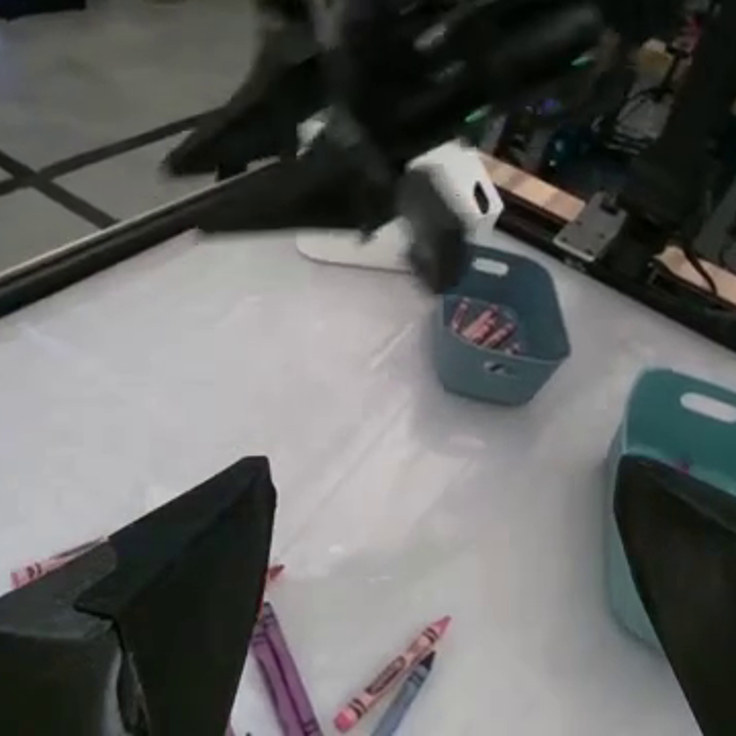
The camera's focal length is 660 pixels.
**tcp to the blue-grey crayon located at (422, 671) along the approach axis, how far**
7.7 inches

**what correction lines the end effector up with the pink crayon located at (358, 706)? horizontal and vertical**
Left 0.9 inches and down 9.0 inches

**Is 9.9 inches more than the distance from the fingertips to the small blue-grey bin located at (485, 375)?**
No

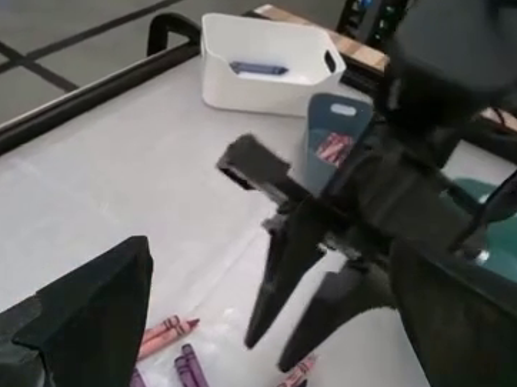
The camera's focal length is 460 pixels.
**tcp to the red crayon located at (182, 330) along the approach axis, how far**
8.8 inches

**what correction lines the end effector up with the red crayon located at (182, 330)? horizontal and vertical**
Left 2.0 inches and down 7.8 inches

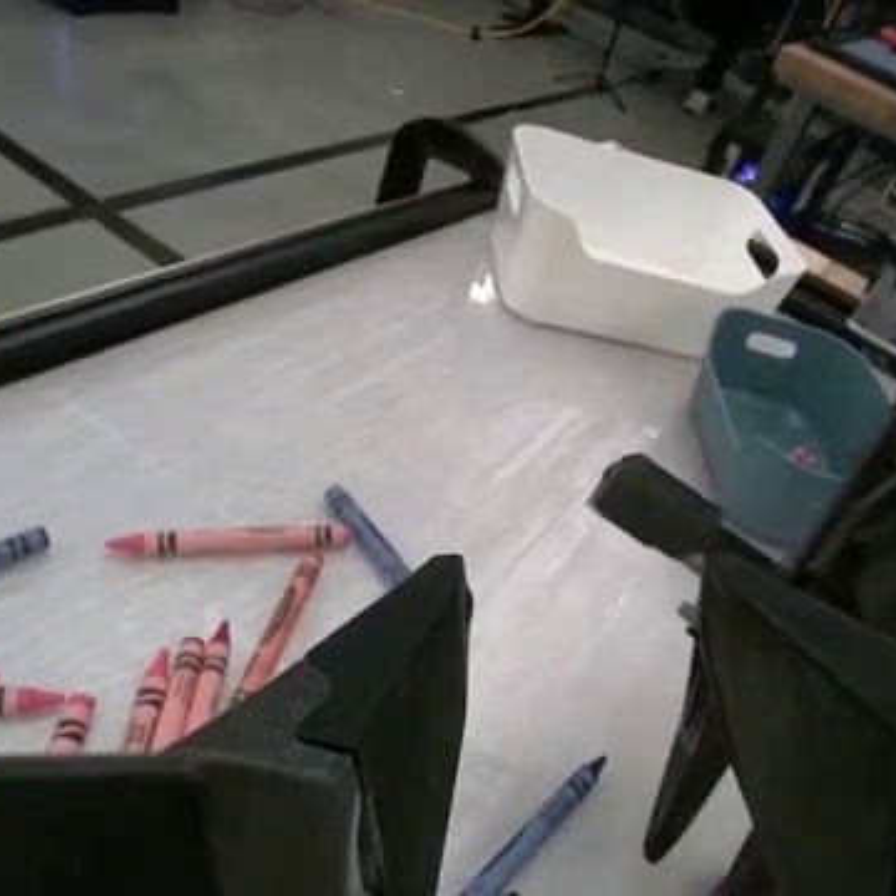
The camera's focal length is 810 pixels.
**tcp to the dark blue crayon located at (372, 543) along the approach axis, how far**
8.1 inches

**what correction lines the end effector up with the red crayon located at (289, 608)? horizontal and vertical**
Left 3.6 inches and down 4.0 inches

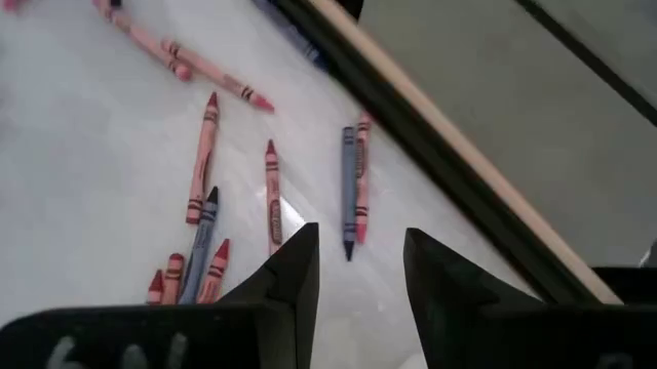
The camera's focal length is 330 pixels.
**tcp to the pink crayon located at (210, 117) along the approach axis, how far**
5.1 inches

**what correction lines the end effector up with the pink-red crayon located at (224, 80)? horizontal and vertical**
Left 3.3 inches and up 1.7 inches

